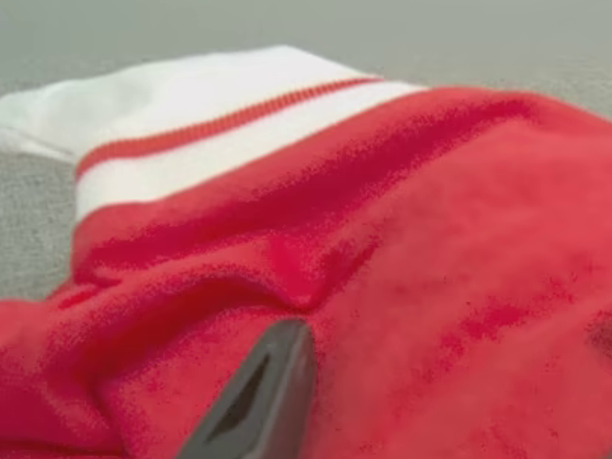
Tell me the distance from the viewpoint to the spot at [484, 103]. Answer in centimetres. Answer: Roughly 11.8 centimetres.
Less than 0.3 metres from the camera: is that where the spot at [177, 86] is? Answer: yes
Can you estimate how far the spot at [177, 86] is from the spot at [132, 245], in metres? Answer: roughly 0.036 metres
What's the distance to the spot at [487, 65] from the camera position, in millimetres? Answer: I'd estimate 327 millimetres.
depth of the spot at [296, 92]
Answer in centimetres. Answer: Its depth is about 13.2 centimetres.
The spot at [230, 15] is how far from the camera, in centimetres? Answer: I'd estimate 64.5 centimetres.
